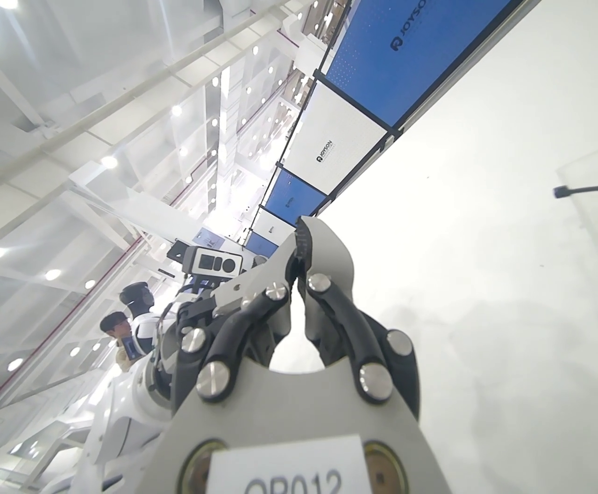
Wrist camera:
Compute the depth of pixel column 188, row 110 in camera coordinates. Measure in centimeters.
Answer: About 670.7 centimeters from the camera.
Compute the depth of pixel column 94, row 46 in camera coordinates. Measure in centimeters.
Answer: About 453.1 centimeters from the camera.
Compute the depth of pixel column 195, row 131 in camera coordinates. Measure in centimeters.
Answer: About 715.9 centimeters from the camera.
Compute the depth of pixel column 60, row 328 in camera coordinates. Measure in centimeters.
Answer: About 581.3 centimeters from the camera.
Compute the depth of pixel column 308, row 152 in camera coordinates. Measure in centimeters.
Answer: About 291.8 centimeters from the camera.
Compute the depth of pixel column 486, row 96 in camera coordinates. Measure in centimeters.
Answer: About 27.3 centimeters from the camera.
